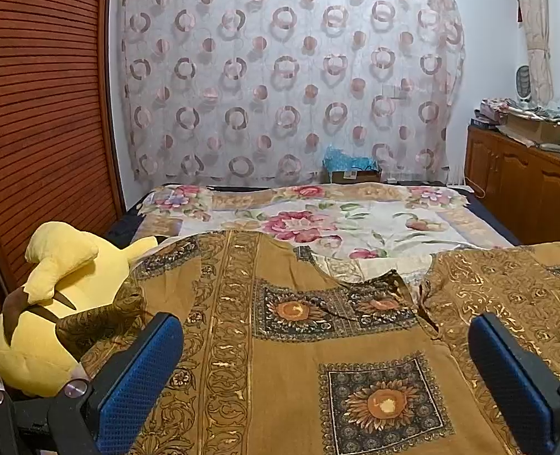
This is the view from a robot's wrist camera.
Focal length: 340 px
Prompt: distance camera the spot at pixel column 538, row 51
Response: 1.50 metres or so.

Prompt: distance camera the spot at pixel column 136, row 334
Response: 0.29 metres or so.

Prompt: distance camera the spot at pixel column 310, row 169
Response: 2.20 metres or so.

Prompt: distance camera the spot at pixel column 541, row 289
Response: 0.34 metres or so.

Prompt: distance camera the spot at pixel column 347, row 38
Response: 1.86 metres or so.

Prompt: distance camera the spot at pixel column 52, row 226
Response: 0.58 metres or so.

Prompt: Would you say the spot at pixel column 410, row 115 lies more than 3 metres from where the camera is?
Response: No.

